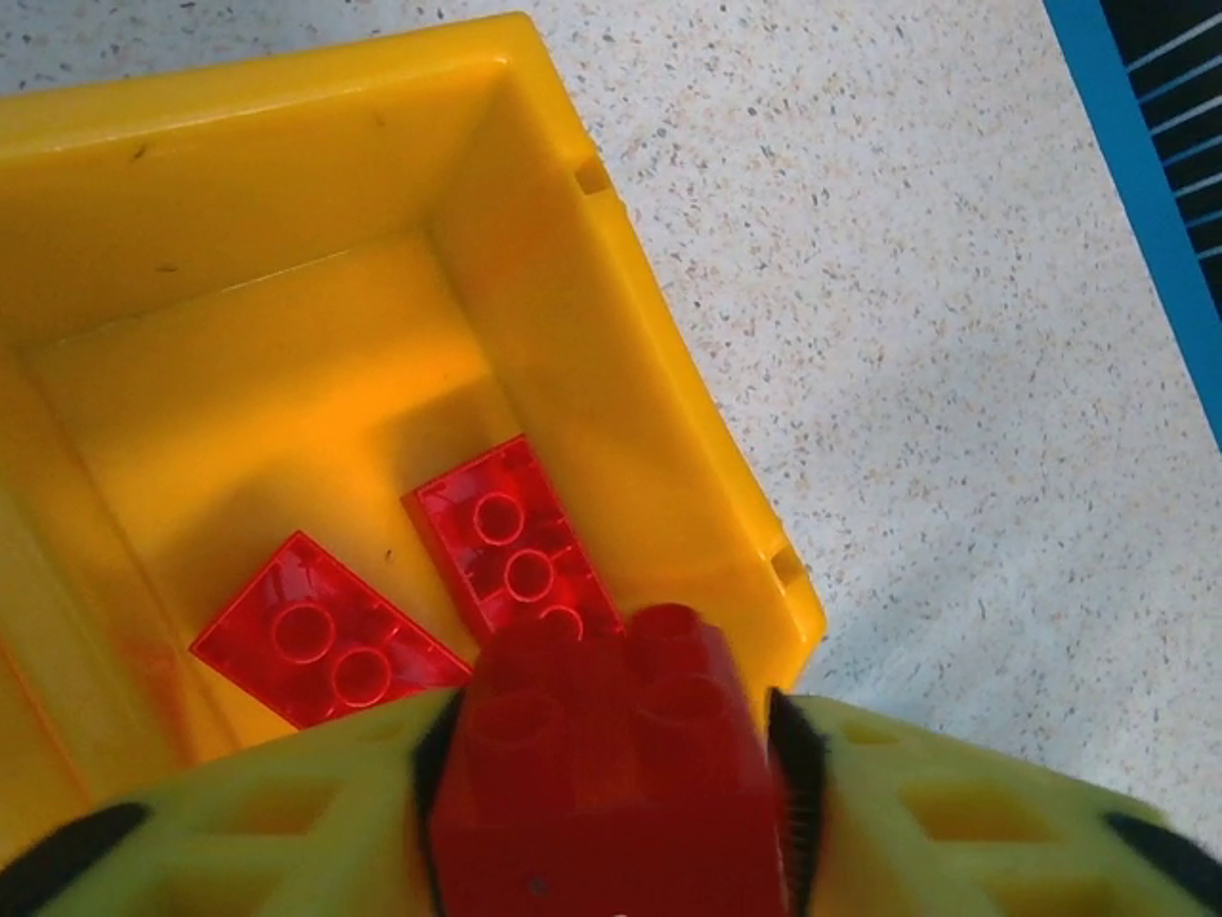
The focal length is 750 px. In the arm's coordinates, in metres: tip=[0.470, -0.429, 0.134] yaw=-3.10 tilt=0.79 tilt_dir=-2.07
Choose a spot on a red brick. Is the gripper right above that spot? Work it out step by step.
Red brick: pixel (604, 822)
Going straight down, the gripper lands at: (621, 730)
Offset right in the image ~ -0.014 m
Offset up in the image ~ -0.002 m
Image right, in the arm's axes = (cos(yaw), sin(yaw)) = (cos(-3.10), sin(-3.10)) = (-0.999, -0.042)
Image up, in the arm's axes = (-sin(yaw), cos(yaw)) = (0.042, -0.999)
Move = offset right * image right + offset up * image up = -0.014 * (-0.999, -0.042) + (-0.002) * (0.042, -0.999) = (0.014, 0.003) m
Goal = tip + move = (0.470, -0.429) + (0.014, 0.003) = (0.484, -0.426) m
Distance to move = sqrt(0.014**2 + 0.003**2) = 0.014 m
Lined up (within 0.02 m)? 0.014 < 0.02, so yes
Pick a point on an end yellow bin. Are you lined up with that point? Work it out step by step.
End yellow bin: pixel (640, 404)
Going straight down, the gripper lands at: (621, 730)
Offset right in the image ~ 0.031 m
Offset up in the image ~ 0.058 m
Image right, in the arm's axes = (cos(yaw), sin(yaw)) = (cos(-3.10), sin(-3.10)) = (-0.999, -0.042)
Image up, in the arm's axes = (-sin(yaw), cos(yaw)) = (0.042, -0.999)
Move = offset right * image right + offset up * image up = 0.031 * (-0.999, -0.042) + 0.058 * (0.042, -0.999) = (-0.029, -0.059) m
Goal = tip + move = (0.470, -0.429) + (-0.029, -0.059) = (0.441, -0.488) m
Distance to move = sqrt((-0.029)**2 + (-0.059)**2) = 0.066 m
Lined up (within 0.02 m)? 0.066 >= 0.02, so no
